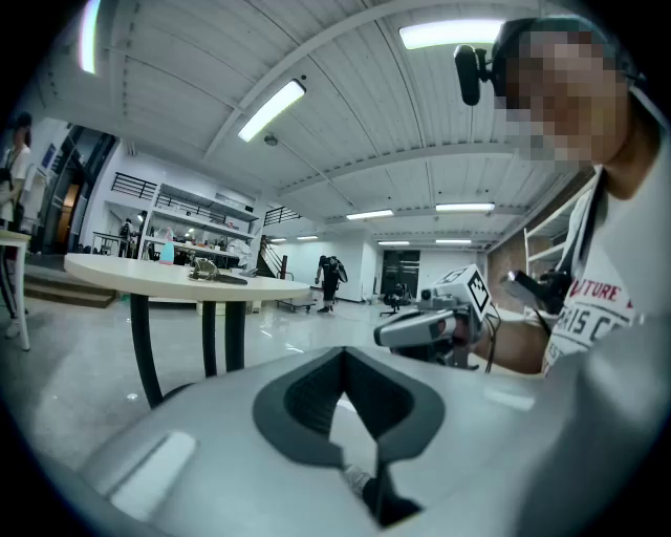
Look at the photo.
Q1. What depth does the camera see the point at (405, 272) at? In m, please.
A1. 4.992 meters

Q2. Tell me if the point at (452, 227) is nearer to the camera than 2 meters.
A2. no

